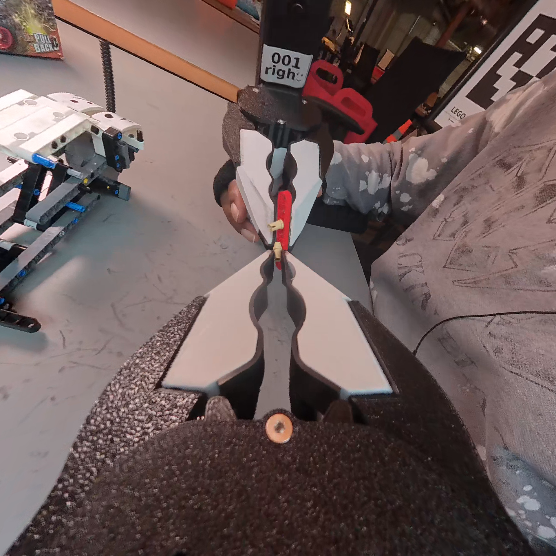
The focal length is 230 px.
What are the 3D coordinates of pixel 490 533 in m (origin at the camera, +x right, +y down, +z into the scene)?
(0.037, 0.044, 0.040)

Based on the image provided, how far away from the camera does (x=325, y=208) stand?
1.220ft

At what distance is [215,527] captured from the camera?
3.9 centimetres

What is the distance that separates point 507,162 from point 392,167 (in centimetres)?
14.1

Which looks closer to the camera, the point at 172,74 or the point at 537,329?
the point at 537,329

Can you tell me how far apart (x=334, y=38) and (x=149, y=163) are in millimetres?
5792

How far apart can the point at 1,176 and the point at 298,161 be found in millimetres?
212

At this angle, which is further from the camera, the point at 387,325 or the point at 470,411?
the point at 387,325

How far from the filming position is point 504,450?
173mm

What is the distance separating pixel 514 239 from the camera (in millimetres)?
199

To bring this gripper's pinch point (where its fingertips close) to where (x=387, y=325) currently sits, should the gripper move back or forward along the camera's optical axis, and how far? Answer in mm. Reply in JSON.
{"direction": "forward", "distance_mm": 122}

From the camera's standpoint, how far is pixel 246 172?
16.4 centimetres

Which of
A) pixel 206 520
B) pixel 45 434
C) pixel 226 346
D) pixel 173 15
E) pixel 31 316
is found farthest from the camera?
pixel 173 15

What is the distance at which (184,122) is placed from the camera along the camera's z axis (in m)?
0.405

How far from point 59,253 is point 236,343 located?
203 mm

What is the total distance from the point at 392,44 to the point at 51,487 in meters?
6.712

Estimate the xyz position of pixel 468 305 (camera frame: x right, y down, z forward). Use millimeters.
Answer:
(172, 24, 211)

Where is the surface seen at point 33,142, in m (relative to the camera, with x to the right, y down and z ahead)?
(-0.149, -0.082, 0.142)

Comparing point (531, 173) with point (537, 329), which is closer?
point (537, 329)

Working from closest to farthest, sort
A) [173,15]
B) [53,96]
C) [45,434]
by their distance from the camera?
[45,434] → [53,96] → [173,15]

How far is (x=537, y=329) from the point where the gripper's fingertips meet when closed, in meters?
0.194

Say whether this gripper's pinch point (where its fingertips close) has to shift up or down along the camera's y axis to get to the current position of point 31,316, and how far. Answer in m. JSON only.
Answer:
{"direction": "down", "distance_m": 0.040}

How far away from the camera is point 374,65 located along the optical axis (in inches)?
136.41

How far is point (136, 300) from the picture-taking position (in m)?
0.192

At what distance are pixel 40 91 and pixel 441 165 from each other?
528mm

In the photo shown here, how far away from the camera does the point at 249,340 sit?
0.255 ft

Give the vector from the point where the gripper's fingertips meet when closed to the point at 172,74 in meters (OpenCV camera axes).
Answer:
(-0.232, -0.431, 0.359)
